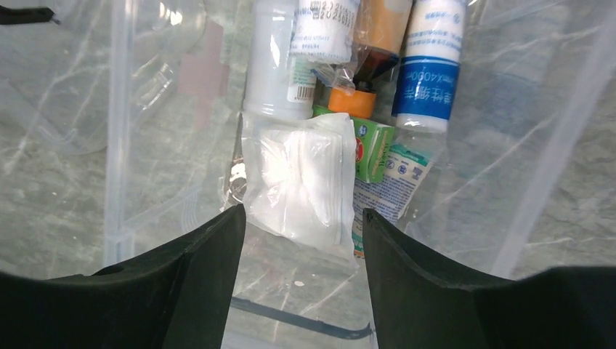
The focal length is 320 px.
To align with the gripper, the green box at x=373, y=132 must be shifted in the image frame to the left.
Out of the white bottle at x=281, y=80 and the white packet at x=298, y=152, the one positioned farther from the gripper's fingertips is the white bottle.
